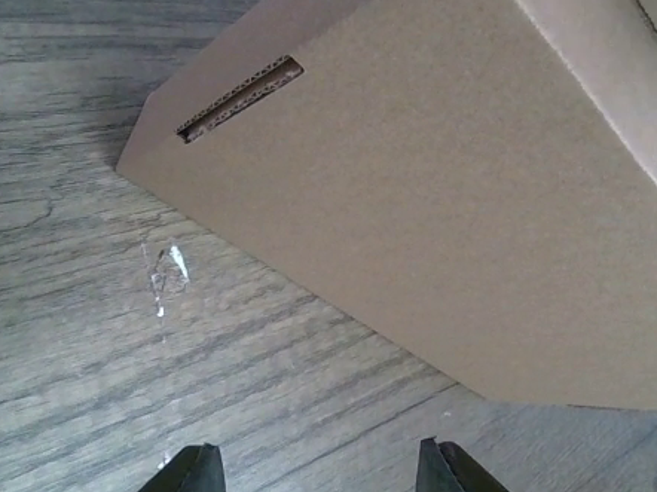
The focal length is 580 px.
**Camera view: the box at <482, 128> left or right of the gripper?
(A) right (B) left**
A

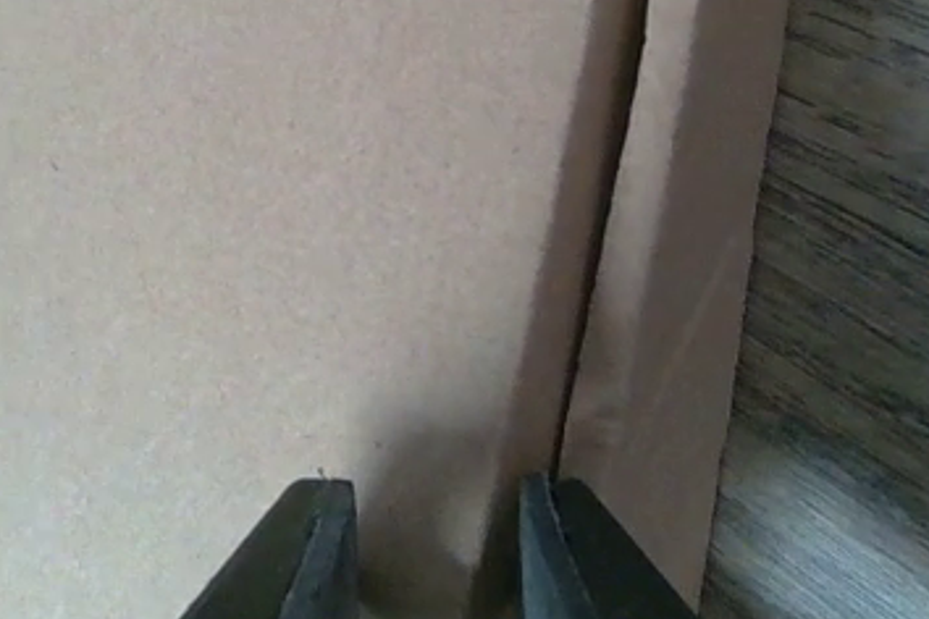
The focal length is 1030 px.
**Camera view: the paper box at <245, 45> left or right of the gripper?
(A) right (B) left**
B

